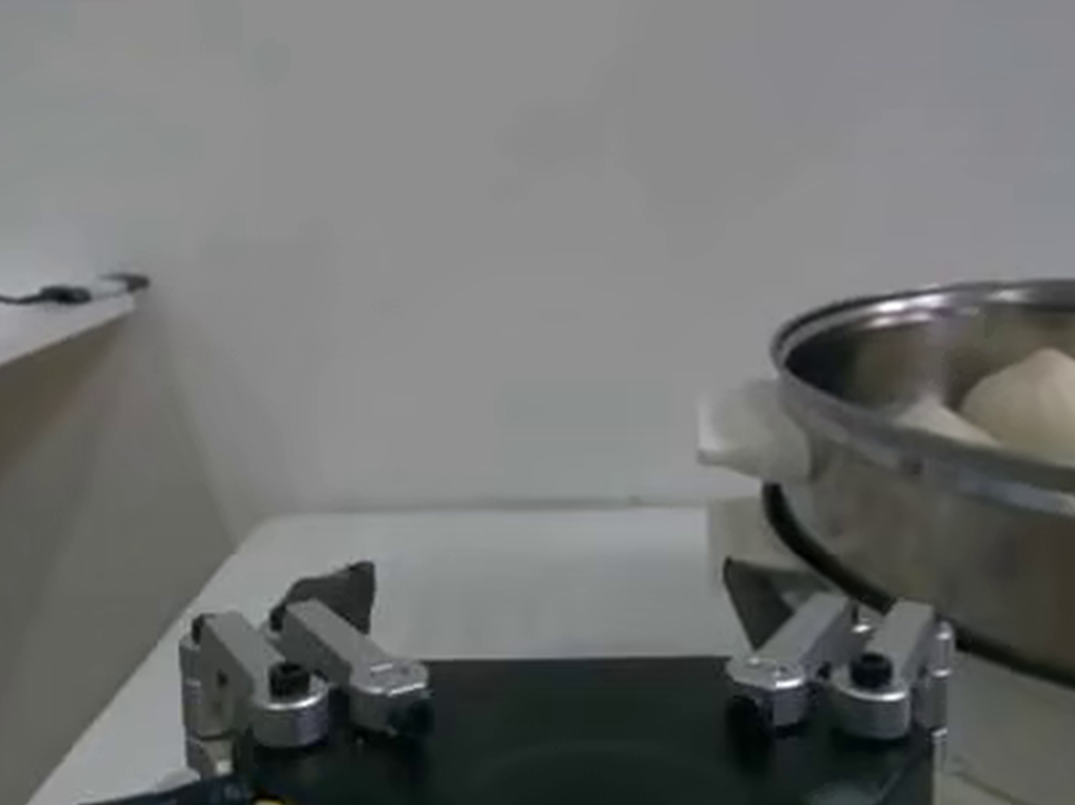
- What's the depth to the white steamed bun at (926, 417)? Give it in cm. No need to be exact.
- roughly 43 cm
